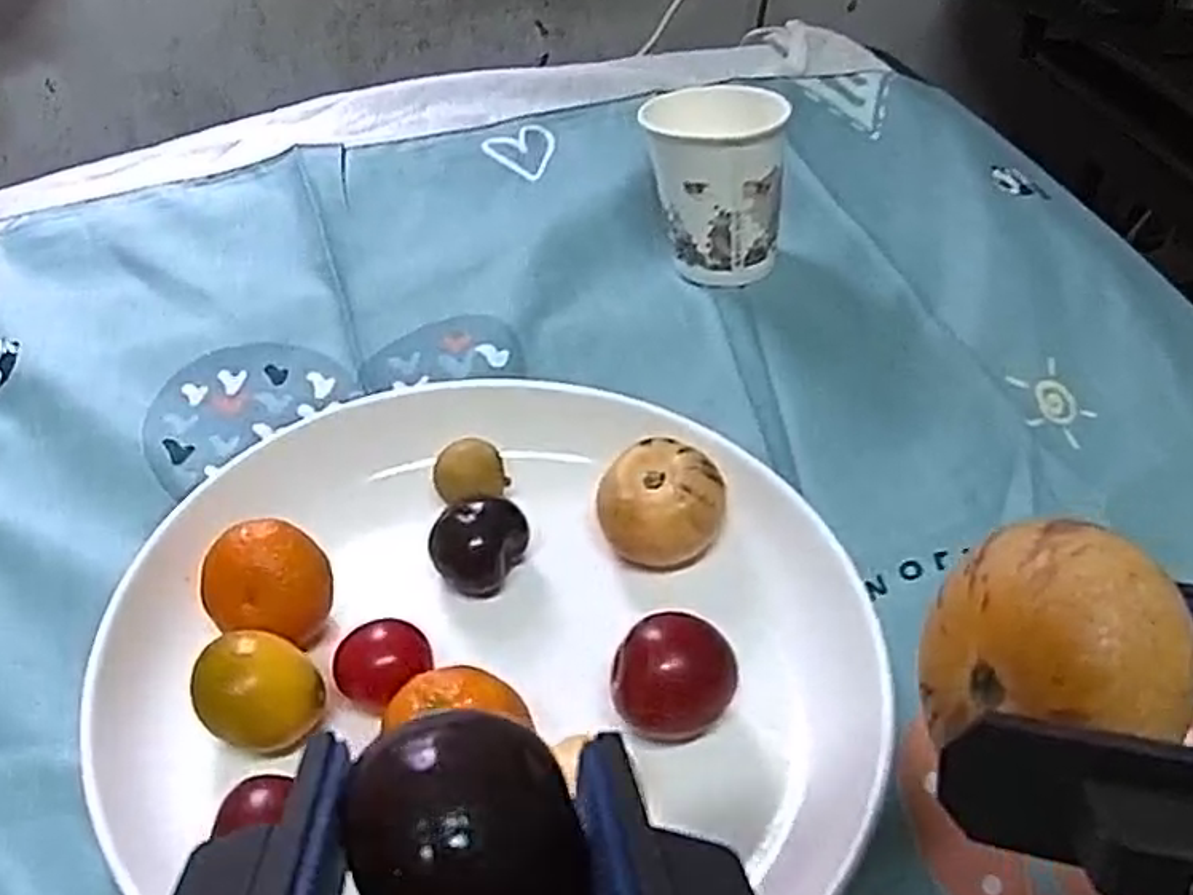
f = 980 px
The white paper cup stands 3.1 inches high.
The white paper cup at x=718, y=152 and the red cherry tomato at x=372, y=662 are 10.5 inches apart.
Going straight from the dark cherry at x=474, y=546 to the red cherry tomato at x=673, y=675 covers 3.4 inches.
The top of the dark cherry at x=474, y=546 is 1.0 inches above the work surface.
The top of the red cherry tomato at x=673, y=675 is 1.5 inches above the work surface.
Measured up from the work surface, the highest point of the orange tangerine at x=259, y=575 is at 1.5 inches.
